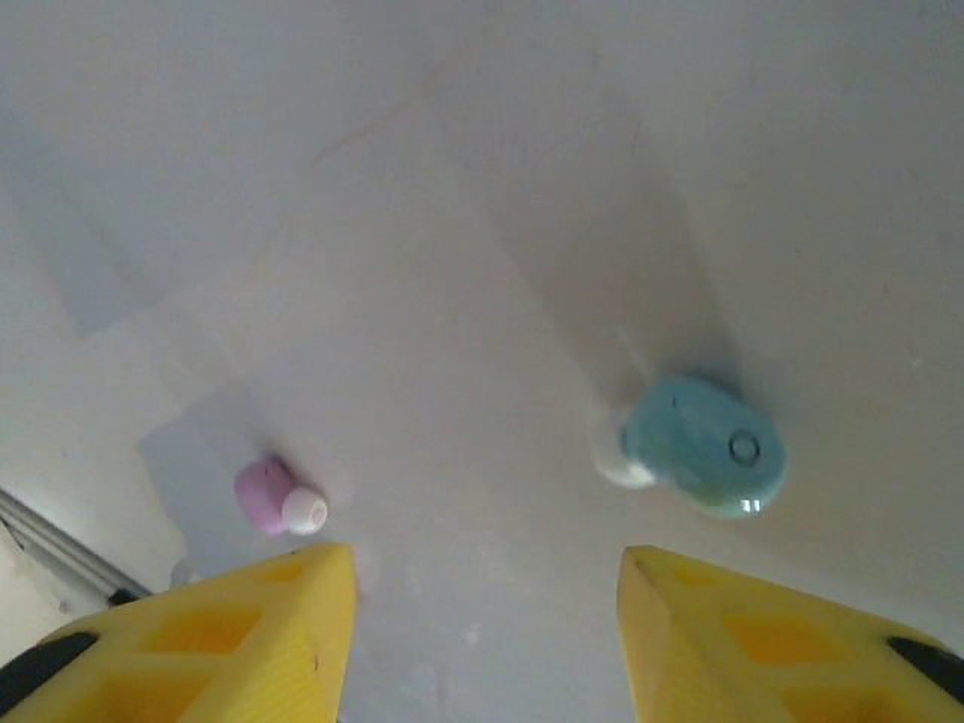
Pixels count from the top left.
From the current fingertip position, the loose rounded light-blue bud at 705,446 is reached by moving 0.03 m to the right, 0.03 m up and 0.00 m back.
